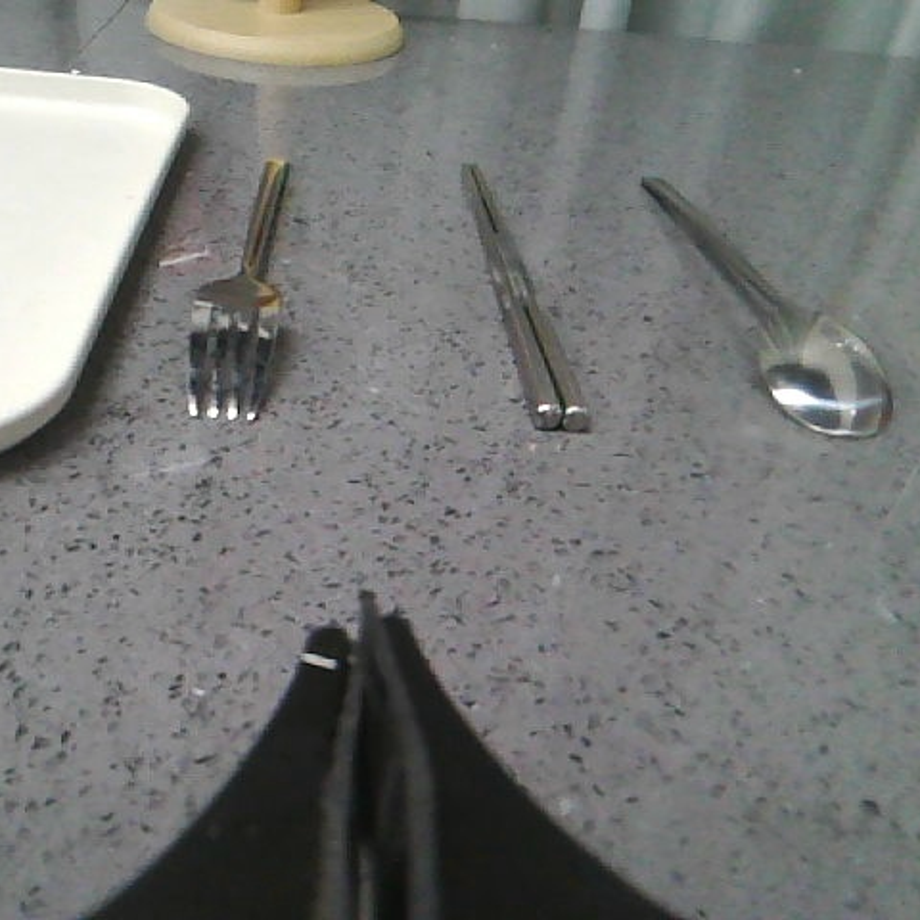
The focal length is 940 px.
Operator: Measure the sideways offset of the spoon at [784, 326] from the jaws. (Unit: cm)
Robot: 13.2 centimetres right.
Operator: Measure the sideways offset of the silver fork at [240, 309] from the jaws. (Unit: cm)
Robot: 3.3 centimetres left.
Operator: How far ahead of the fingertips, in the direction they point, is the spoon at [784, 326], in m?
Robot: 0.193 metres.
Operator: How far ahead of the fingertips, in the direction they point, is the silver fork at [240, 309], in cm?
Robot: 15.2 centimetres.
